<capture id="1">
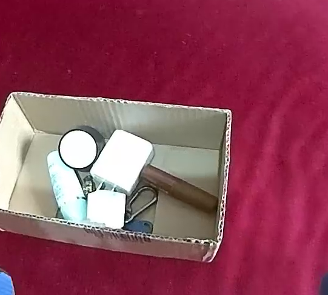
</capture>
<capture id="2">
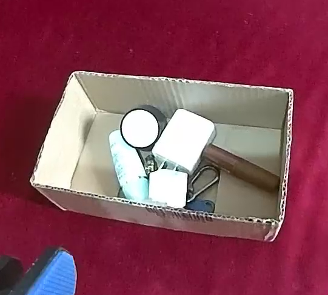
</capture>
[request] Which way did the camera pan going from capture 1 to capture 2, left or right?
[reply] left
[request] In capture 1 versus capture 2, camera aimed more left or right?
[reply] right
